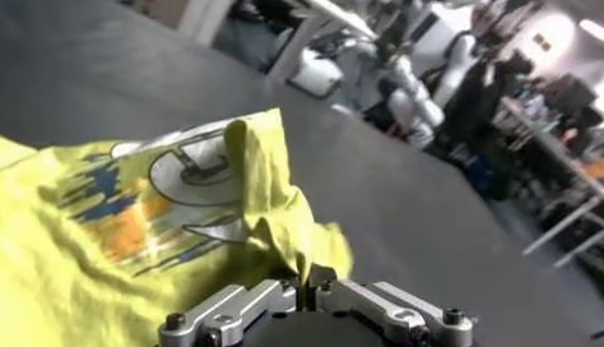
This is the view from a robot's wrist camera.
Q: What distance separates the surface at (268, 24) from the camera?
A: 382.0 cm
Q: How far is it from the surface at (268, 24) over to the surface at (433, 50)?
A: 219.6 cm
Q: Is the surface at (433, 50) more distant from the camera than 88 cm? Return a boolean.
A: true
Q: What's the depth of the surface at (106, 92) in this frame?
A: 38.2 cm
